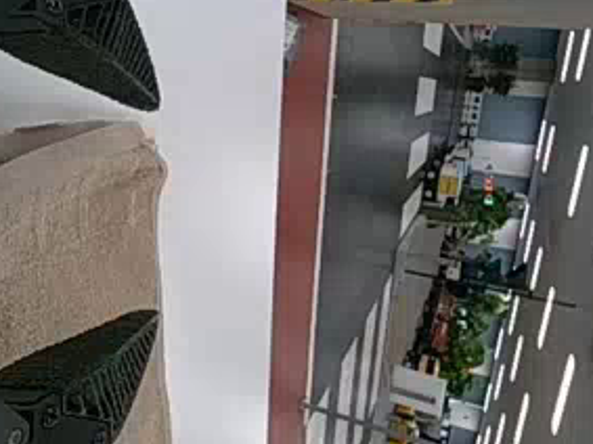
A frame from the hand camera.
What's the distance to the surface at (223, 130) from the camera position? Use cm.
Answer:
Roughly 42.2 centimeters from the viewpoint.
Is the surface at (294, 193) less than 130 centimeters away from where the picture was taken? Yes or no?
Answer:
no
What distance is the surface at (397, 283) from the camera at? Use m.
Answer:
Close to 7.203 meters.
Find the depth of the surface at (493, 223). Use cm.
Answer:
It's roughly 884.2 centimeters from the lens.
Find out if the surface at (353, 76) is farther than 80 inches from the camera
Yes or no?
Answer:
yes
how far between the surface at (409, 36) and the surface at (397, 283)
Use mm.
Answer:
3752 millimeters
